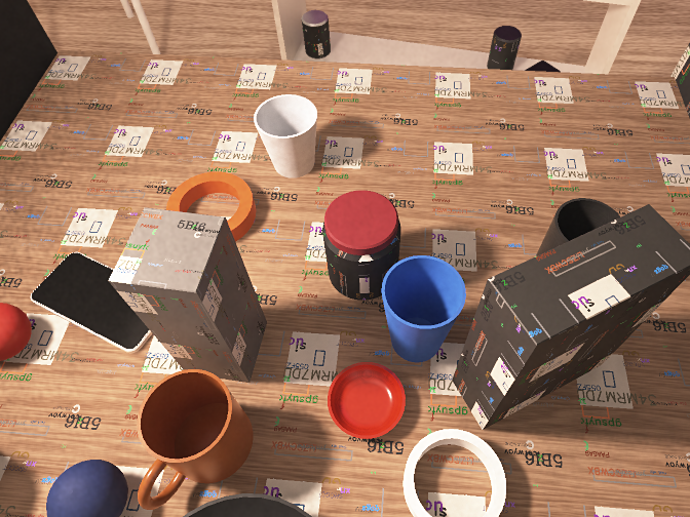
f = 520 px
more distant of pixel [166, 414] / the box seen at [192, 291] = pixel [166, 414]
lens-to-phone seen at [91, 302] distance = 24 inches
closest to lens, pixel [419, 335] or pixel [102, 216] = pixel [419, 335]
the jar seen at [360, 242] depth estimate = 21 inches
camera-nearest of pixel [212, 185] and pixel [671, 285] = pixel [671, 285]
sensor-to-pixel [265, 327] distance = 23 inches
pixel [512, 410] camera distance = 20 inches
